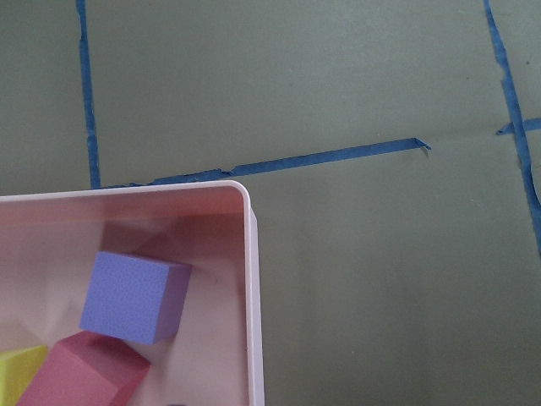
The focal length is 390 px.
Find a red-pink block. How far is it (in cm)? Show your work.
Position in the image: (89, 370)
Endpoints: (40, 368), (148, 368)
Apparent size = 148 - 40 = 108 px
Physical size ≈ 8.3 cm
Distance = focal length * physical size / apparent size = 390 * 8.3 / 108 = 30.0 cm
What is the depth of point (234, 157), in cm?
37.4
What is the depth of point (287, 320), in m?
0.35
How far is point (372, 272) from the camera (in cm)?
34.9
